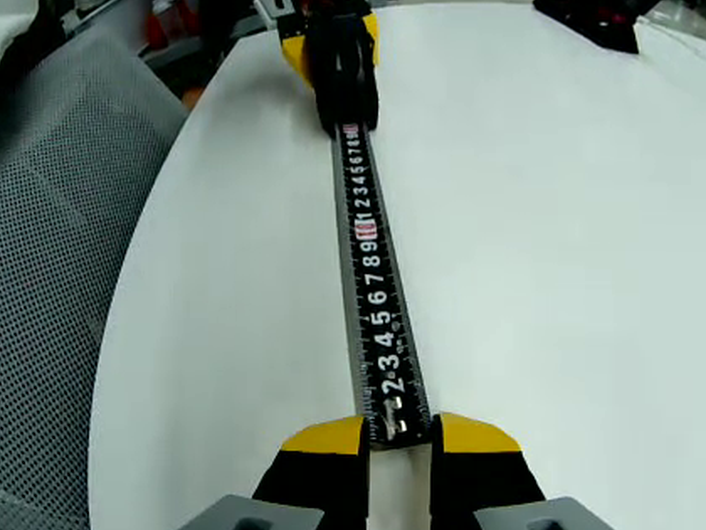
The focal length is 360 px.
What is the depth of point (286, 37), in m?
0.257
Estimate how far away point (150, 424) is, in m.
0.124
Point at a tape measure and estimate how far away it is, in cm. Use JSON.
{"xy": [387, 376], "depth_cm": 12.6}
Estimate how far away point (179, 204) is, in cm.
21.3
